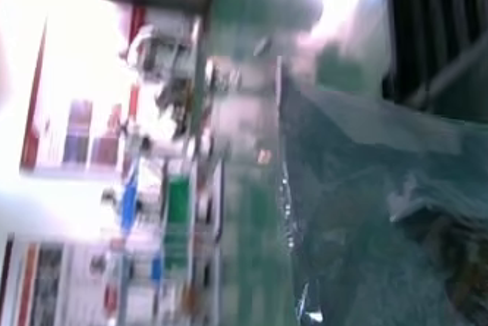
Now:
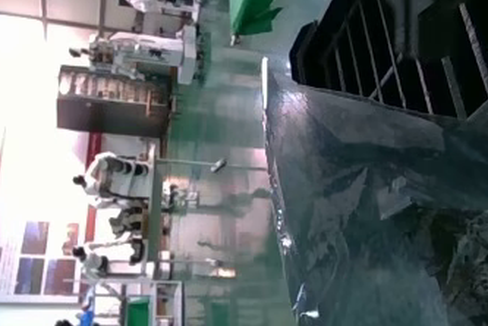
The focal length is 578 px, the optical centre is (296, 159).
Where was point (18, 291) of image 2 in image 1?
[65, 163]
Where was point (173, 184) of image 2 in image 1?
[216, 65]
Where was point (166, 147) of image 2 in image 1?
[209, 25]
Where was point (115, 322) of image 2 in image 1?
[156, 196]
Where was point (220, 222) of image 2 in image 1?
[261, 106]
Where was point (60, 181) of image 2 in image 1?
[104, 57]
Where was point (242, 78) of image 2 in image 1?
out of view
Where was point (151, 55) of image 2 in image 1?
out of view
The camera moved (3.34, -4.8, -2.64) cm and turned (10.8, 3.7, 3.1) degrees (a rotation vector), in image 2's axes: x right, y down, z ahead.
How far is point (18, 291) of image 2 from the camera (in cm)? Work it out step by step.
Same point in image 1: (65, 163)
Lens distortion: small
Without the rotation = (65, 163) rotated by (-10.8, -3.7, -3.1) degrees = (18, 289)
Disparity in y = 289 - 291 = -2 px, too small to triangulate
Depth ≈ 683.2 cm
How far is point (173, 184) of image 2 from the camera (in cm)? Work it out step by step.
Same point in image 1: (216, 65)
Lens distortion: small
Without the rotation = (216, 65) rotated by (-10.8, -3.7, -3.1) degrees = (177, 180)
Disparity in x = 177 - 173 = 4 px, too small to triangulate
Depth ≈ 695.2 cm
